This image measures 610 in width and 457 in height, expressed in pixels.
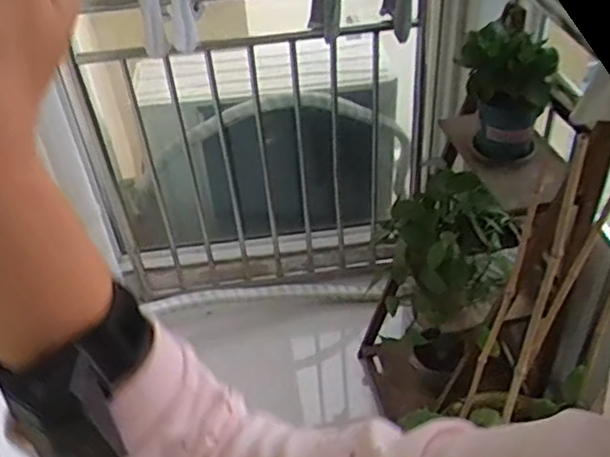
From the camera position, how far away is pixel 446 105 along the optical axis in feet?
6.78

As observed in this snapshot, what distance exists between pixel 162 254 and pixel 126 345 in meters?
1.87

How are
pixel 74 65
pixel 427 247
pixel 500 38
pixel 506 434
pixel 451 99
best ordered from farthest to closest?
pixel 451 99 > pixel 74 65 > pixel 427 247 > pixel 500 38 > pixel 506 434

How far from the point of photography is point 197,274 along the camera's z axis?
86.22 inches

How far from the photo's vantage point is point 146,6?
155.2 cm

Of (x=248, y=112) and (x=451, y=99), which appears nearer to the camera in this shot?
(x=248, y=112)

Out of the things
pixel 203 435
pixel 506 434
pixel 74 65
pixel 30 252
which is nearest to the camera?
pixel 30 252

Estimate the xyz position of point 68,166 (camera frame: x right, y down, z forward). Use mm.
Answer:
(-689, -180, 1841)

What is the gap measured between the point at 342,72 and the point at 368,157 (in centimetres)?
29.2

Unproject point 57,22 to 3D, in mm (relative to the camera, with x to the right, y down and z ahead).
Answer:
(-97, -80, 247)

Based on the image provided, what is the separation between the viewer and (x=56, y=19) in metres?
0.25

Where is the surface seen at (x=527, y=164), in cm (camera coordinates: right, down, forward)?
(45.4, -13.2, 129.3)

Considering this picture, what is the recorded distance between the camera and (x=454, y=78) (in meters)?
1.99

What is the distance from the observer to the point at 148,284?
7.132 feet

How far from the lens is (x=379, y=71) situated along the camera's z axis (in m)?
1.89

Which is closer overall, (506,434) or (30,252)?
(30,252)

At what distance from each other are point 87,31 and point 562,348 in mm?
2194

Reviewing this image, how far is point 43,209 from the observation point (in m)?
0.26

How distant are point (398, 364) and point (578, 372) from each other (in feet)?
2.28

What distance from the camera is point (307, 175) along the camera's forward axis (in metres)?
2.04

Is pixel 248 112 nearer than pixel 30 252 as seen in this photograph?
No

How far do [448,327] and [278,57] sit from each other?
886mm

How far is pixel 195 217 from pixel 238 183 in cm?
18.9
